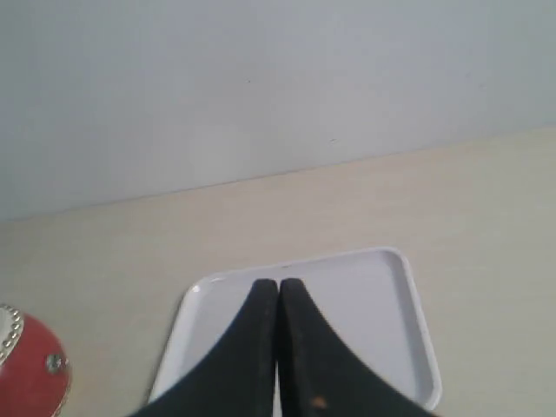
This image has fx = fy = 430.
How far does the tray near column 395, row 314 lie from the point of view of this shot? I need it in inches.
About 16.1 in.
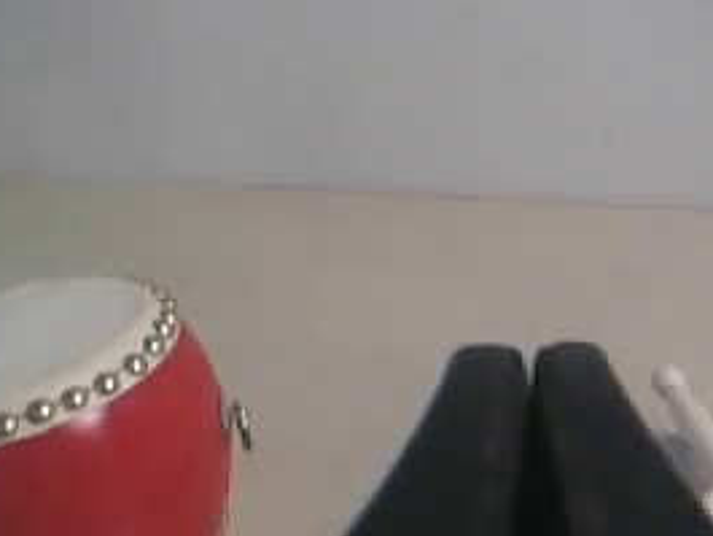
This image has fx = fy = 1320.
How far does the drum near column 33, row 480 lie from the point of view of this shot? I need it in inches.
About 18.5 in.
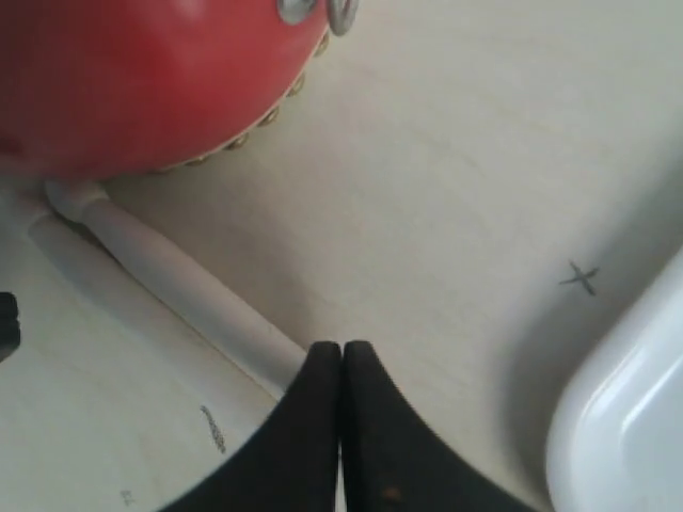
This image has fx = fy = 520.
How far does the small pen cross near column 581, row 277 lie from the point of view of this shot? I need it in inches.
About 5.2 in.
